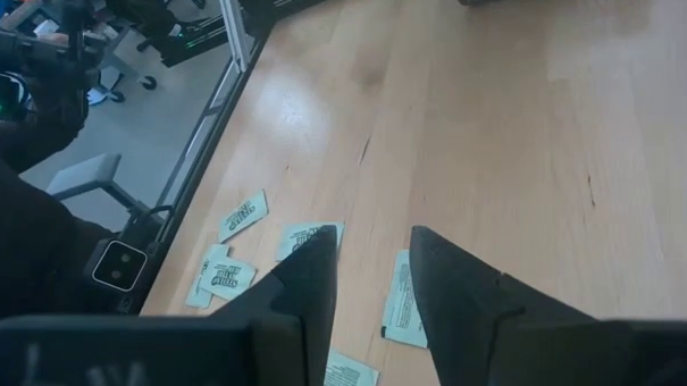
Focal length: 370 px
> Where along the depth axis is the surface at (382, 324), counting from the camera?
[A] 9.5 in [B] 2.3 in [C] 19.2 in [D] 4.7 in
[A] 9.5 in
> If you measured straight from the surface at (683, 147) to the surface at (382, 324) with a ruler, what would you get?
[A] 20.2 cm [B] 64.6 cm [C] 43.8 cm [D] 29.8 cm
[A] 20.2 cm
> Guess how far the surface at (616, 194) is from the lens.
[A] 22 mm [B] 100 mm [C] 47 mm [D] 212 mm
[D] 212 mm
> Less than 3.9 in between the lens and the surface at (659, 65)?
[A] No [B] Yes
[A] No
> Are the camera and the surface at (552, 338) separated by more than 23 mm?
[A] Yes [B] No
[A] Yes
